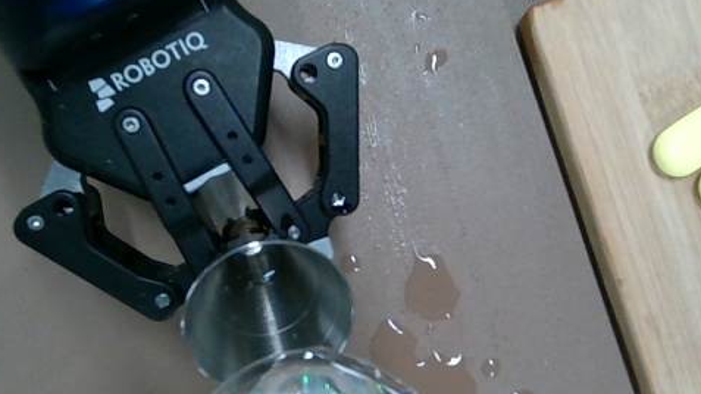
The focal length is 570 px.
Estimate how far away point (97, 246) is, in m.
0.19
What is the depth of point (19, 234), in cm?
18.3
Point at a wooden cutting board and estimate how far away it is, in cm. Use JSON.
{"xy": [629, 50], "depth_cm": 24.5}
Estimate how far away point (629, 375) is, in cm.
27.1
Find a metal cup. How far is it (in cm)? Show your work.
Location: (271, 299)
Edges: (182, 324), (346, 281)
Apparent span = √((346 - 182)² + (324 - 281)²) = 170 px
Physical span ≈ 5.0 cm
Depth = focal length × physical span / apparent span = 570 × 5.0 / 170 = 16.8 cm
